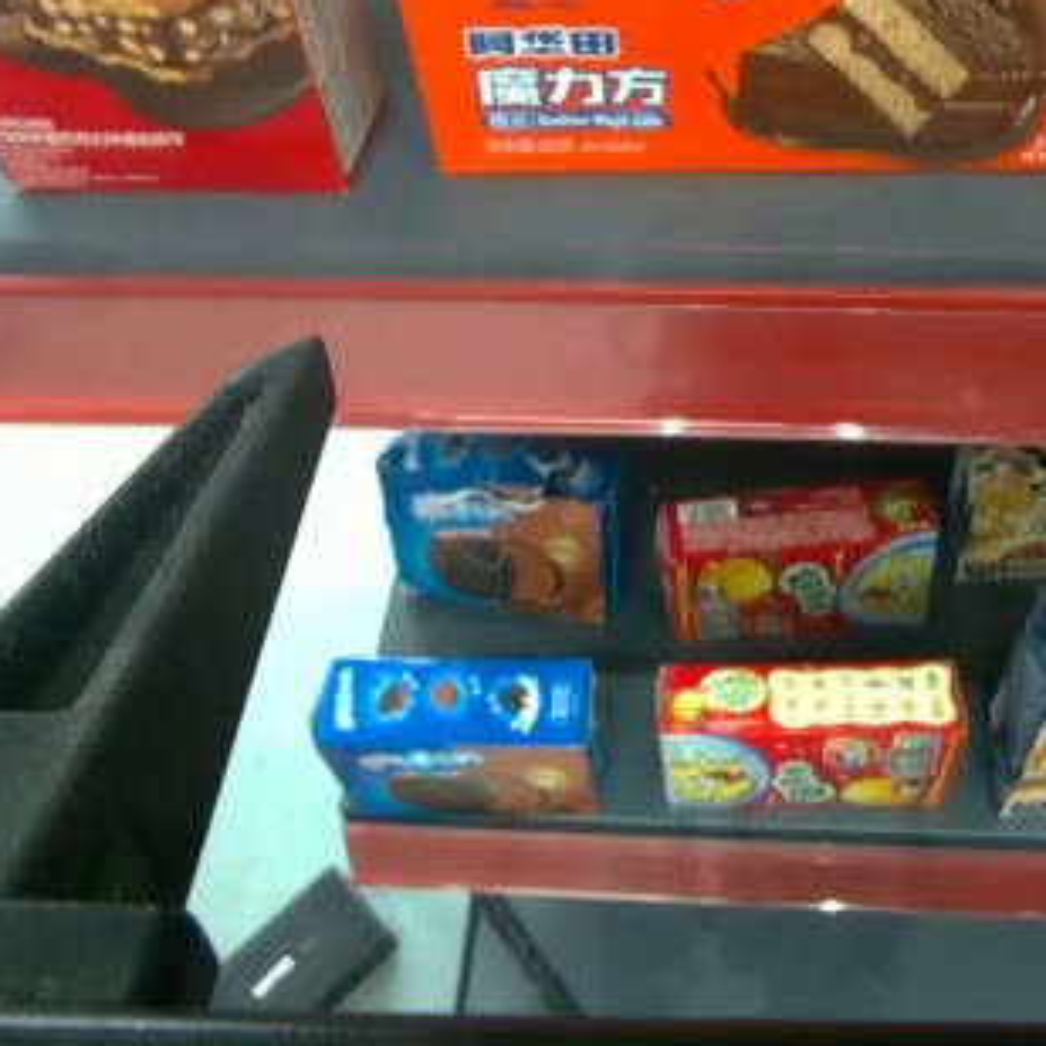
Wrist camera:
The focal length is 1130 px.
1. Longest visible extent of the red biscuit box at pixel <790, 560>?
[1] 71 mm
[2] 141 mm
[2]
